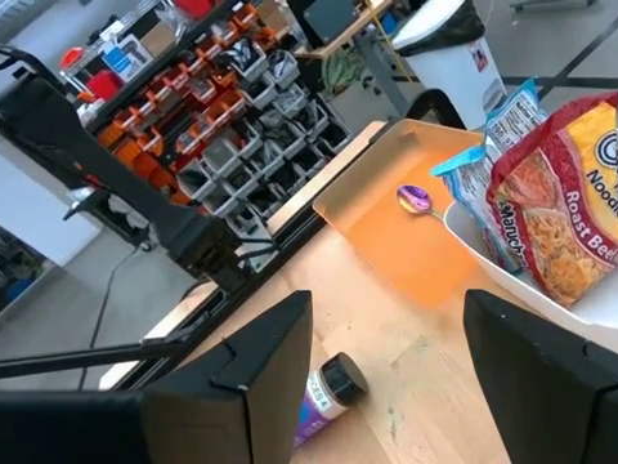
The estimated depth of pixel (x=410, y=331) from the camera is 41 centimeters.
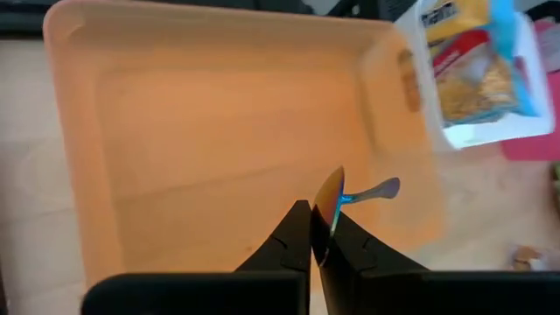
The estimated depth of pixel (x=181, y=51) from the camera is 20 centimeters.
